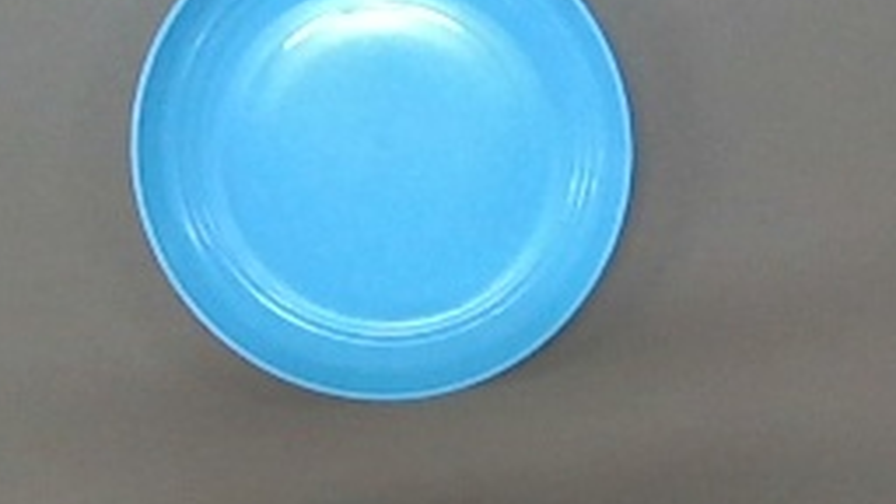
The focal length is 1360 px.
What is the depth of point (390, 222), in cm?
55.3
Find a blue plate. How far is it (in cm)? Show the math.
Pixel: (383, 138)
Edge pixels: (134, 148), (631, 148)
Span in pixels = 631 - 134 = 497 px
Real span ~ 19.5 cm
Depth = focal length * real span / span in pixels = 1360 * 19.5 / 497 = 53.4 cm
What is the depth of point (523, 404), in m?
0.576
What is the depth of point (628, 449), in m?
0.579
